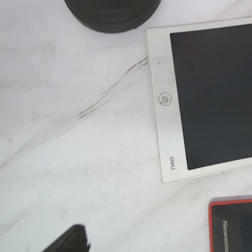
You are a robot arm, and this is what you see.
sensor-to-point at column 160, row 241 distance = 22.3 centimetres
the point at column 127, row 225 observed depth = 23.3 centimetres
the point at column 47, row 52 camera distance = 28.5 centimetres
the point at column 127, row 225 to the point at column 13, row 32 straight line = 23.0 centimetres
camera range to the point at column 13, row 32 = 30.0 centimetres
the point at column 59, row 102 depth from viewpoint = 27.1 centimetres
